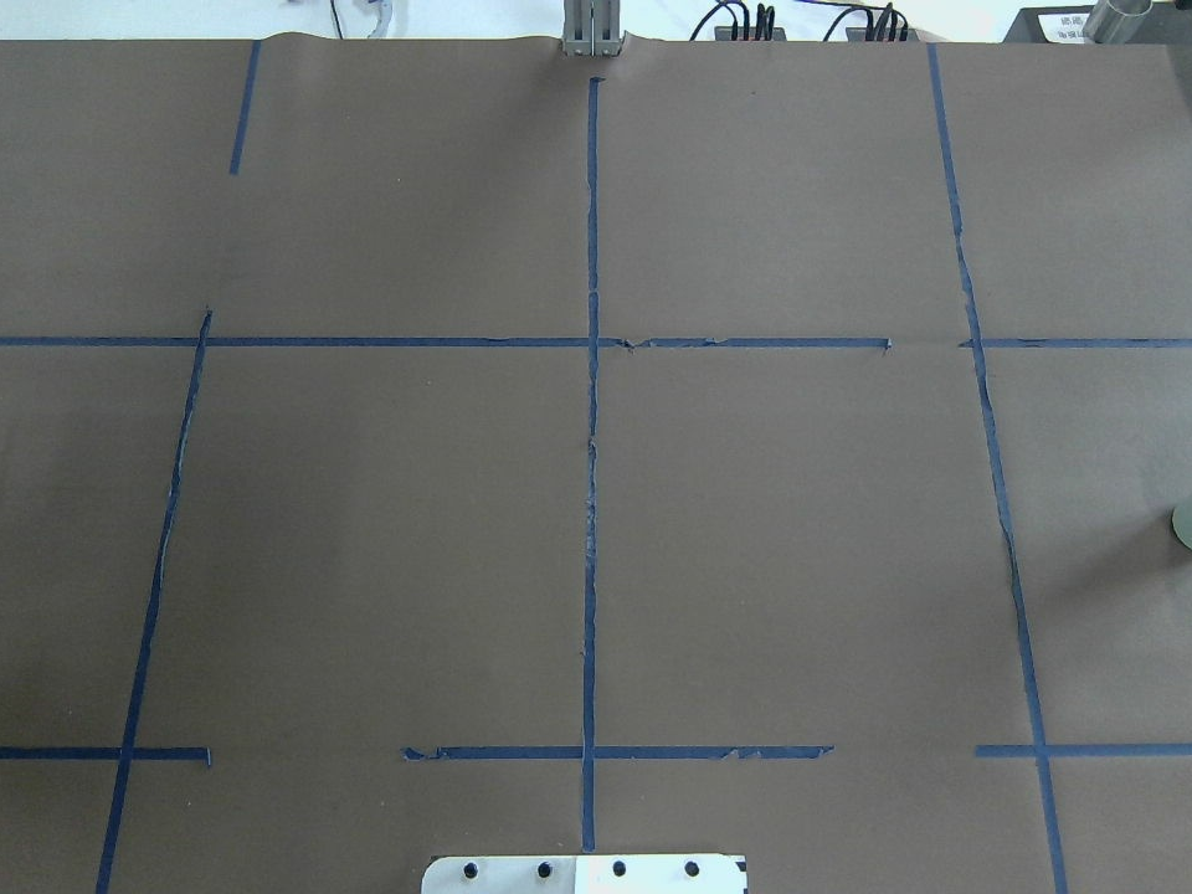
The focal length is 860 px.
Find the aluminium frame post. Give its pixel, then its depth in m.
(591, 27), 0.992 m
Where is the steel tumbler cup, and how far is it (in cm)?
(1105, 24), 107.7 cm
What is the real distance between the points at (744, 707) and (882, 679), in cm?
12.9
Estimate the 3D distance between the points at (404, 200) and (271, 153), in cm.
16.5
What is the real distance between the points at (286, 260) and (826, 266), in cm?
58.5
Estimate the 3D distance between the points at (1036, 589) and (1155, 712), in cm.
14.1
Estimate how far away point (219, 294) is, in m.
0.91
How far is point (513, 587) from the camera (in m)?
0.81
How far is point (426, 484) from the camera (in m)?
0.84
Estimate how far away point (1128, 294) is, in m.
0.93
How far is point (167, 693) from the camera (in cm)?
76.7
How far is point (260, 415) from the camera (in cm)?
86.3
